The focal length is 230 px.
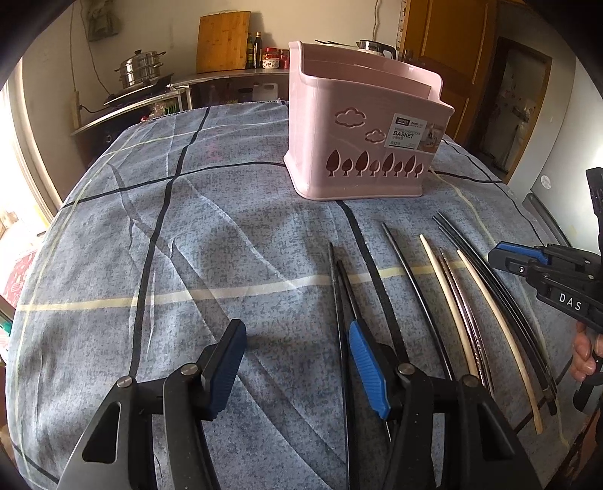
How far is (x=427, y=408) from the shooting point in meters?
0.054

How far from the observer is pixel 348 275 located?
6.05 inches

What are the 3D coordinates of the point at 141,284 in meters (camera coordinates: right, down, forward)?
(-0.111, 0.015, 0.136)

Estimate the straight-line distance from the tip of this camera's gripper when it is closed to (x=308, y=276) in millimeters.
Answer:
33

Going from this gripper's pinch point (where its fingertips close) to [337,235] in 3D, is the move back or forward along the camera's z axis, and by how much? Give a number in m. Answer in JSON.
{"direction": "forward", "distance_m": 0.044}

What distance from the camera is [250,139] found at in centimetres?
27.2

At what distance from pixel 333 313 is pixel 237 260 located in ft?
0.238

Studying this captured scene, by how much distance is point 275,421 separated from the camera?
0.096m

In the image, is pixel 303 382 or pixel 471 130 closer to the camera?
pixel 303 382

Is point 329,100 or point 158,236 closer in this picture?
point 329,100

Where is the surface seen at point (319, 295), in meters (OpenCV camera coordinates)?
(0.013, 0.019, 0.141)

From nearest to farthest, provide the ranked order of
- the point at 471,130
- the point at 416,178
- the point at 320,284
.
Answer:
the point at 320,284 → the point at 416,178 → the point at 471,130

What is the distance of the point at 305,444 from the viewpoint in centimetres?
9.0

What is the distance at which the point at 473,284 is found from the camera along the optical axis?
15.6 centimetres

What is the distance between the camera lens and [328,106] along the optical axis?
5.44 inches

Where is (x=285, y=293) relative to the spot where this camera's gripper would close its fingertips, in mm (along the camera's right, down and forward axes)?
(-8, -17, 12)

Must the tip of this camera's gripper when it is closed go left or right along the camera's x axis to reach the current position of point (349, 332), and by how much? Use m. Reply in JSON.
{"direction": "right", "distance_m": 0.028}

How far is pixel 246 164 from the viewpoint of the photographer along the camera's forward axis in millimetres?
232

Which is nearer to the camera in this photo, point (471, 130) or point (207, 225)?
point (207, 225)

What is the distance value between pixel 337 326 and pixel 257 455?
86mm

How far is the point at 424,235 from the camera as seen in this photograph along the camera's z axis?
0.605ft

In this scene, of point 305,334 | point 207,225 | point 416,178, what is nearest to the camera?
point 305,334

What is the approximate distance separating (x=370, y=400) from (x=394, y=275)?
0.325 feet

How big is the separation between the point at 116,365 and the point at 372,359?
0.480 feet

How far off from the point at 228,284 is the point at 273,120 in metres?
0.314

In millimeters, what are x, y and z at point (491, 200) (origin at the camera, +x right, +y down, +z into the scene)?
(283, -93, 243)

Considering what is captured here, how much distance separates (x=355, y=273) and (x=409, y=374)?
0.300 ft
